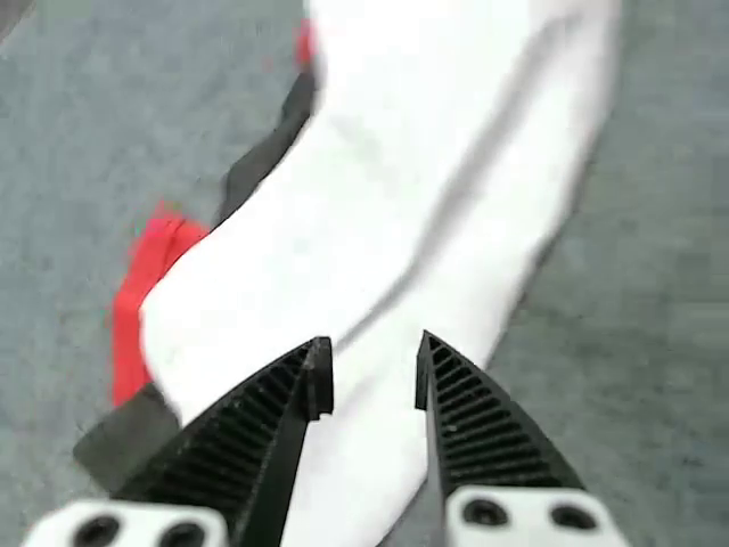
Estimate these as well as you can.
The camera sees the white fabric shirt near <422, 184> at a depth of 26 centimetres.
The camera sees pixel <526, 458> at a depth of 9 centimetres.
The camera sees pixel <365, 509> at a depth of 25 centimetres.
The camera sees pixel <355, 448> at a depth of 25 centimetres.
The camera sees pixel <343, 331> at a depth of 26 centimetres.
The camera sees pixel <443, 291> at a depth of 26 centimetres.
